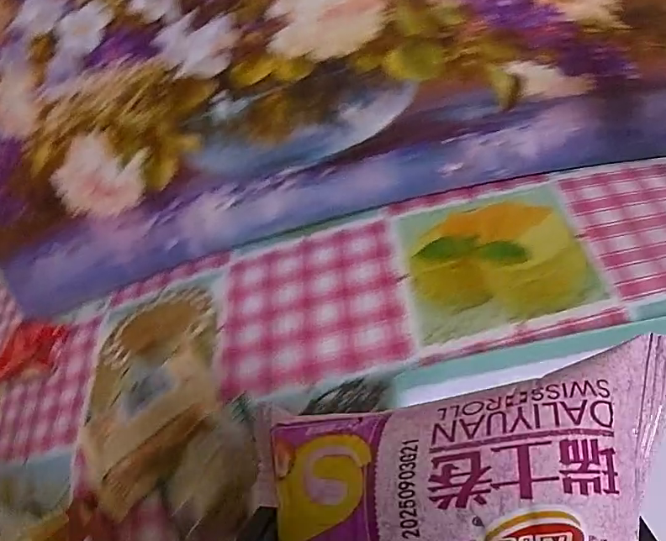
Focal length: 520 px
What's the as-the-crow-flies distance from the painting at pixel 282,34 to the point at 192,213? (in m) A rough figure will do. 0.15
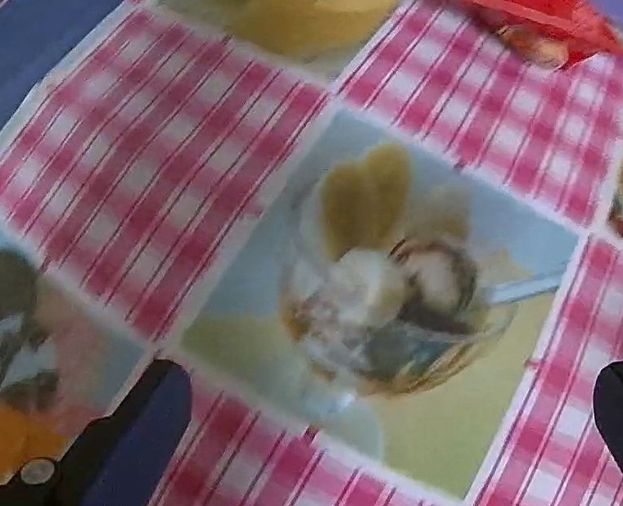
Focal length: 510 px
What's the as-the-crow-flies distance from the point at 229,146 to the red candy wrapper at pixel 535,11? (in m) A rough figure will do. 0.14
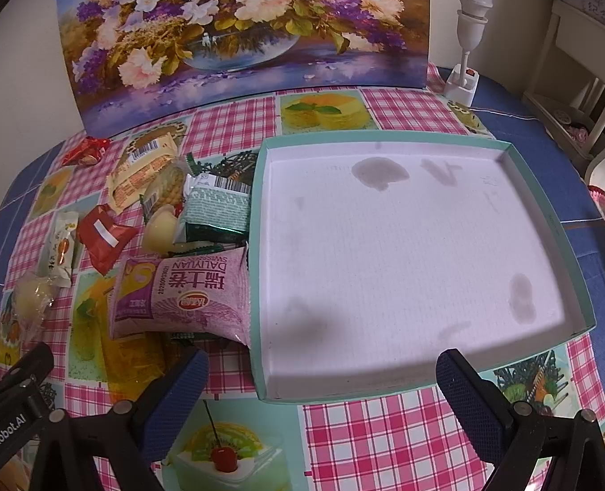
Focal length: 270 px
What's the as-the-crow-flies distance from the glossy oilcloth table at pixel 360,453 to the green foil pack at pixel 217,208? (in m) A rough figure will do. 0.21
